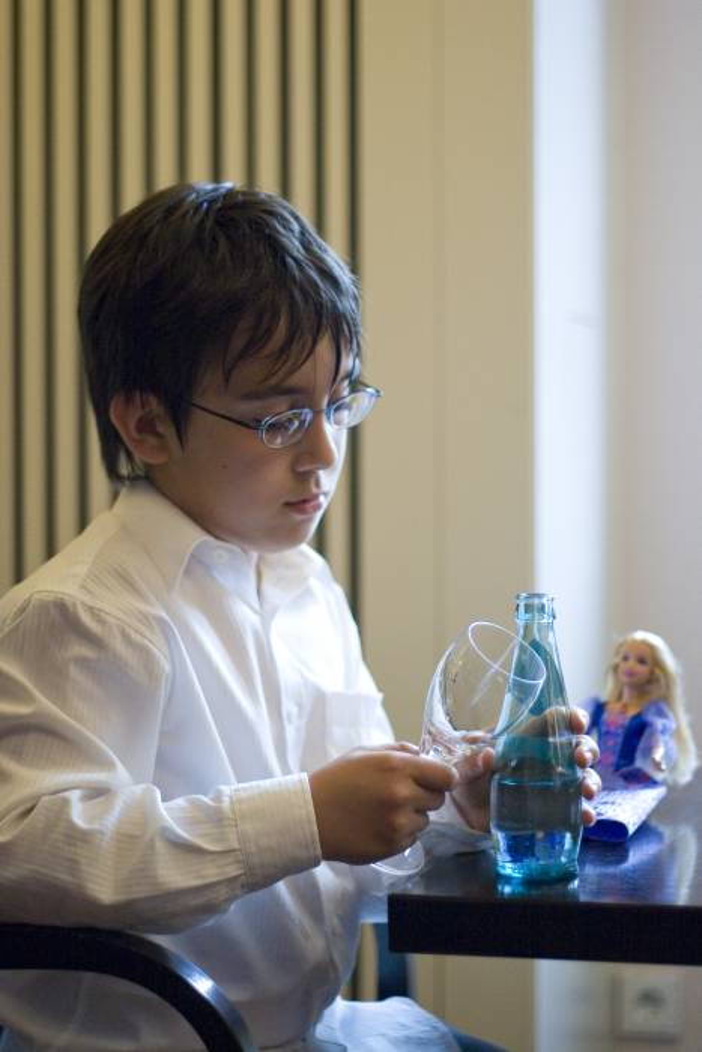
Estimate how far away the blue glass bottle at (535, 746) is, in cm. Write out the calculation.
Edge pixels: (537, 593), (535, 885)
Real size ≈ 21.6 cm
Size in pixels = sqrt((537 - 535)^2 + (885 - 593)^2) = 292 px
Focal length ≈ 1420 px
Distance from the camera = focal length * real size / size in pixels = 1420 * 21.6 / 292 = 105.0 cm
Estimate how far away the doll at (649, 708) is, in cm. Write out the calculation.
Edge pixels: (630, 633), (664, 785)
Real size ≈ 16.5 cm
Size in pixels = sqrt((664 - 630)^2 + (785 - 633)^2) = 156 px
Distance from the camera = focal length * real size / size in pixels = 1420 * 16.5 / 156 = 150.2 cm
